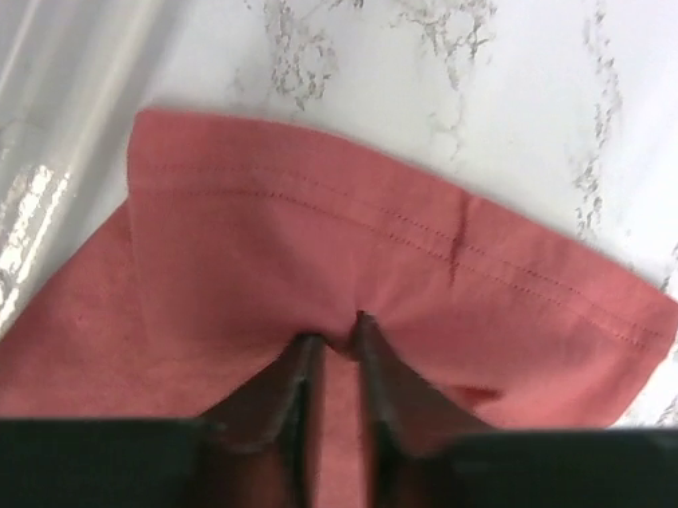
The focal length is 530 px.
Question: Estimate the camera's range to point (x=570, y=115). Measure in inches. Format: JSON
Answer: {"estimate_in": 6.5}

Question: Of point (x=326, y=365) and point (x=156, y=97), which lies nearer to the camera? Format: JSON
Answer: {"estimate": "point (x=156, y=97)"}

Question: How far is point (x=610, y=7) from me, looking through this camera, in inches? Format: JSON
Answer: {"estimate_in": 6.3}

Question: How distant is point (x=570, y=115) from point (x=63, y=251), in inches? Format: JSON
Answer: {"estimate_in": 6.0}

